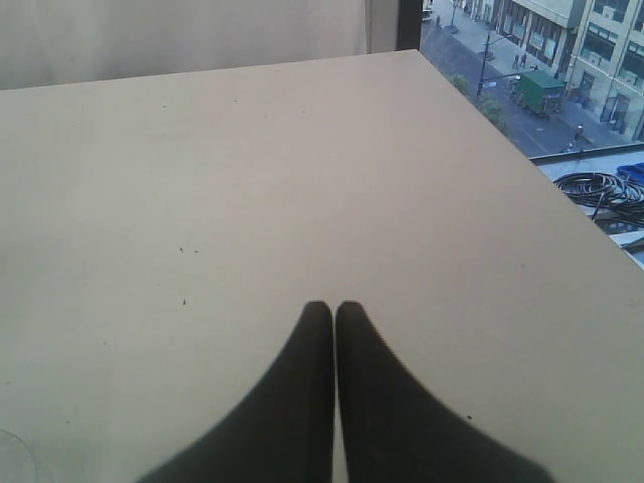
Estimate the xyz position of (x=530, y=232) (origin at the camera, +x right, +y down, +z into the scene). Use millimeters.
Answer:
(178, 11, 424)

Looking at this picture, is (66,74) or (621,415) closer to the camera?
(621,415)

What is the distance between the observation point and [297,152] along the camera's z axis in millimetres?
536

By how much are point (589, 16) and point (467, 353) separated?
174.9 cm

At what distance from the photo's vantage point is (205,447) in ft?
0.214

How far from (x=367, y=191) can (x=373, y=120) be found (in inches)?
6.13

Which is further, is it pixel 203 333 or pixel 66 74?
pixel 66 74

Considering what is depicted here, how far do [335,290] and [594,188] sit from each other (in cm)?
173.3

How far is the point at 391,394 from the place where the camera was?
7.7 centimetres

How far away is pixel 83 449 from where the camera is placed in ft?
0.902

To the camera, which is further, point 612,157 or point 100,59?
point 612,157

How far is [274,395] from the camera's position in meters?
0.078

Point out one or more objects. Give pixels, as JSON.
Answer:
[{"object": "window", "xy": [534, 91]}]

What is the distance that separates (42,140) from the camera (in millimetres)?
558

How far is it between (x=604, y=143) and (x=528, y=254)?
1786 millimetres

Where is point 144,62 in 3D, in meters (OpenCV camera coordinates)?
(-0.262, -0.233, 0.742)

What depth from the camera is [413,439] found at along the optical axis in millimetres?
65

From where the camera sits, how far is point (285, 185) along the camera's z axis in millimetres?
484
